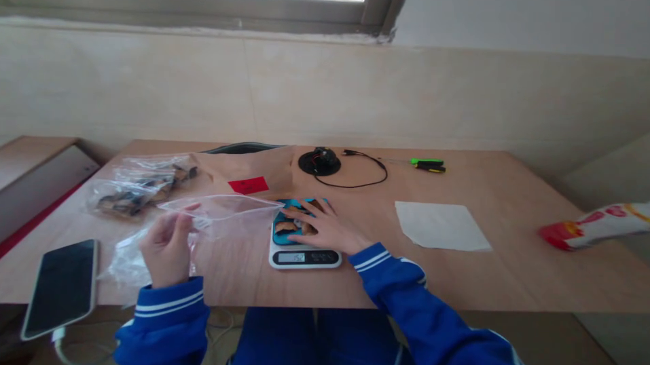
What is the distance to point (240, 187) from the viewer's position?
41.0 cm

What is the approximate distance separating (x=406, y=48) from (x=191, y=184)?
644 mm

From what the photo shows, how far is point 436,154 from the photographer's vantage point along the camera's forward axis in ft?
2.256

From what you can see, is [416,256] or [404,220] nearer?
[416,256]

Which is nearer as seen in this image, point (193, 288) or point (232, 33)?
point (193, 288)

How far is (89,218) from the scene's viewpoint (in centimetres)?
41.4

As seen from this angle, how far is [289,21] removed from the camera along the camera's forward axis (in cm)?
36.2

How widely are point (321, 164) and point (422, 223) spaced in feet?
0.978

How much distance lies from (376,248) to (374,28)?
1.810 feet

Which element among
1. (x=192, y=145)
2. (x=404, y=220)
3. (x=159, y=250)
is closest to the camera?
(x=159, y=250)

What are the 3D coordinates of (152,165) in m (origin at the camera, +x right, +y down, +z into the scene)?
(-0.416, -0.053, 0.477)

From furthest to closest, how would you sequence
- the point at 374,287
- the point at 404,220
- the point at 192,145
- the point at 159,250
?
1. the point at 192,145
2. the point at 404,220
3. the point at 374,287
4. the point at 159,250

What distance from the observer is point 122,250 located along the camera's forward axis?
1.206 feet

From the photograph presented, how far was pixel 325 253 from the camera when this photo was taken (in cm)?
44.0

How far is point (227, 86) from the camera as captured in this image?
1.579ft

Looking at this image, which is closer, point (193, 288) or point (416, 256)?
point (193, 288)

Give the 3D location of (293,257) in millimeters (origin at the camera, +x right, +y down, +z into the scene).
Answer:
(-61, 182, 428)

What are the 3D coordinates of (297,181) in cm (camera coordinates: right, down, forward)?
(-7.5, -0.4, 57.4)

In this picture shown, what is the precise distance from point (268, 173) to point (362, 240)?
8.92 inches

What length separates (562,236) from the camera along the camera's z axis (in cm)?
50.5

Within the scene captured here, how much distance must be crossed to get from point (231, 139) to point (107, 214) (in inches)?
14.55

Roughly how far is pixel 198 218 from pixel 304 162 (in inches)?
14.77

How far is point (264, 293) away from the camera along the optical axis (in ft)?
1.287
